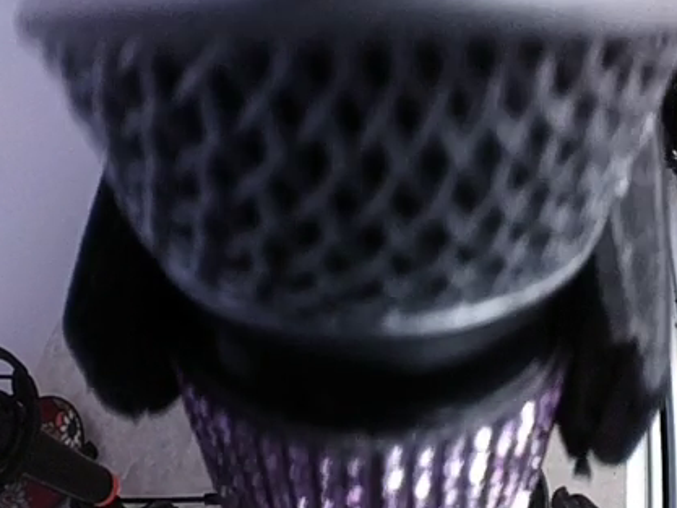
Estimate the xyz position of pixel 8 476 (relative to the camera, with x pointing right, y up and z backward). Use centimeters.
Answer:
(-18.4, -12.4, -26.8)

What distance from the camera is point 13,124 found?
65.8 cm

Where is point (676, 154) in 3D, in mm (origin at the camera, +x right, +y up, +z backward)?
(396, 116, -587)

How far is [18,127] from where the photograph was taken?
0.669 m

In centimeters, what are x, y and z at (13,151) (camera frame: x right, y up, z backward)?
(-42.6, 13.2, -66.3)

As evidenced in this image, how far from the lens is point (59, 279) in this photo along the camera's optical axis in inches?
29.22

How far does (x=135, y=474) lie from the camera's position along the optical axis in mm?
554

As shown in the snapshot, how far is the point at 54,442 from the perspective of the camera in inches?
13.63

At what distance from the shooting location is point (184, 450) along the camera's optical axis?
558mm

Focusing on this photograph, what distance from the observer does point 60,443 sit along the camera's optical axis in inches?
14.08

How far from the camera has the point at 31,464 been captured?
321mm

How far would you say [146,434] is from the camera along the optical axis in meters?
0.584
